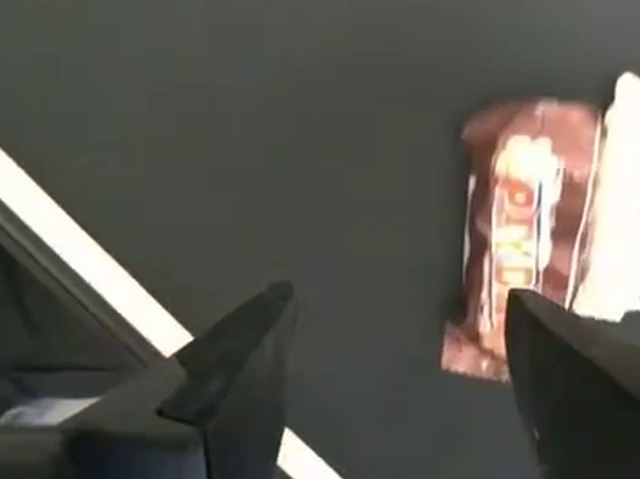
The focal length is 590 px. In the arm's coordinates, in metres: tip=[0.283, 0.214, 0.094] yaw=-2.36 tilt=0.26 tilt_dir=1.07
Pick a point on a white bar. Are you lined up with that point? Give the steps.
White bar: at (630, 196)
Spot straight below the gripper: (459, 143)
Gap right in the image ≈ 0.052 m
Gap up in the image ≈ -0.006 m
Image right, in the arm's axes = (cos(yaw), sin(yaw)) = (cos(-2.36), sin(-2.36)) = (-0.710, -0.704)
Image up, in the arm's axes = (-sin(yaw), cos(yaw)) = (0.704, -0.710)
Move = gap right · image right + gap up · image up = 0.052 · (-0.710, -0.704) + (-0.006) · (0.704, -0.710) = (-0.041, -0.032) m
Target = tip + move = (0.283, 0.214) + (-0.041, -0.032) = (0.242, 0.182) m
Distance to move = √((-0.041)² + (-0.032)²) = 0.052 m
Lined up (within 0.02 m)? 0.052 ≥ 0.02, so no
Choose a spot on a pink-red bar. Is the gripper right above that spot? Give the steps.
Pink-red bar: at (512, 234)
Spot straight below the gripper: (459, 143)
Gap right in the image ≈ 0.020 m
Gap up in the image ≈ -0.020 m
Image right, in the arm's axes = (cos(yaw), sin(yaw)) = (cos(-2.36), sin(-2.36)) = (-0.710, -0.704)
Image up, in the arm's axes = (-sin(yaw), cos(yaw)) = (0.704, -0.710)
Move = gap right · image right + gap up · image up = 0.020 · (-0.710, -0.704) + (-0.020) · (0.704, -0.710) = (-0.028, 0.000) m
Target = tip + move = (0.283, 0.214) + (-0.028, 0.000) = (0.255, 0.214) m
Distance to move = √((-0.028)² + 0.000²) = 0.028 m
Lined up (within 0.02 m)? 0.028 ≥ 0.02, so no
